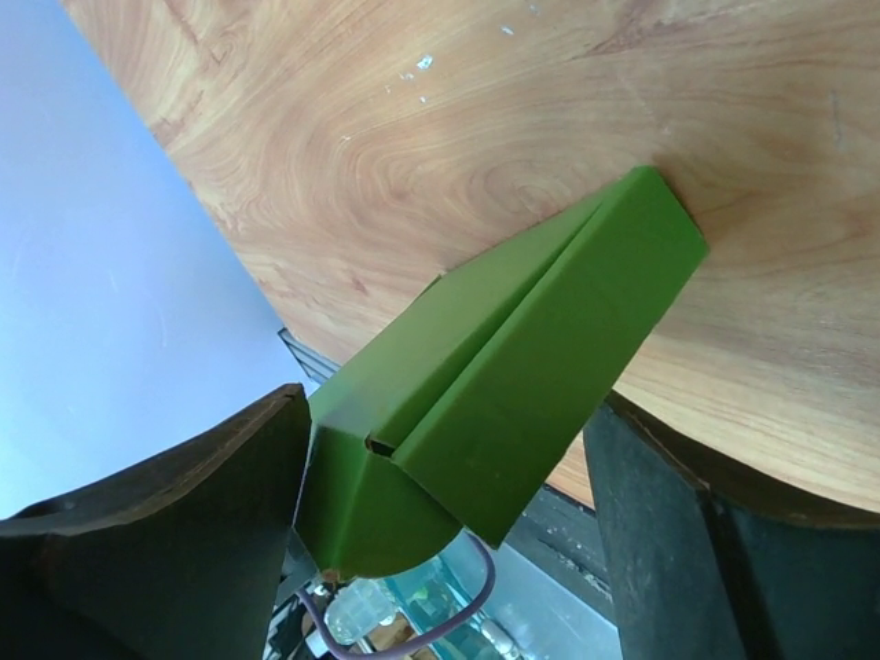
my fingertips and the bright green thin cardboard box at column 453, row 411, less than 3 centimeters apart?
No.
